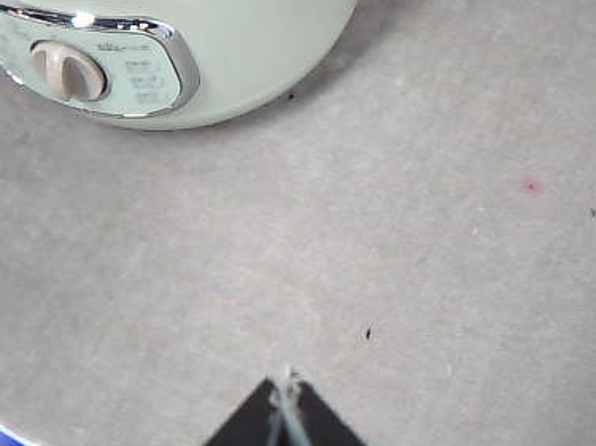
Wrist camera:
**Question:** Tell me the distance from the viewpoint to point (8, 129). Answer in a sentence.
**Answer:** Point (8, 129) sits about 46.2 cm away.

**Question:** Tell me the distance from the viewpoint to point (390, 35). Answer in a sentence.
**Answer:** Point (390, 35) sits about 47.7 cm away.

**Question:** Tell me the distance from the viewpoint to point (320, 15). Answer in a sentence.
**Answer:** Point (320, 15) sits about 40.6 cm away.

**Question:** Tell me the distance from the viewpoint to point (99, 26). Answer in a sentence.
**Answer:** Point (99, 26) sits about 34.7 cm away.

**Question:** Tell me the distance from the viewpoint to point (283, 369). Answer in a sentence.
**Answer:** Point (283, 369) sits about 38.5 cm away.

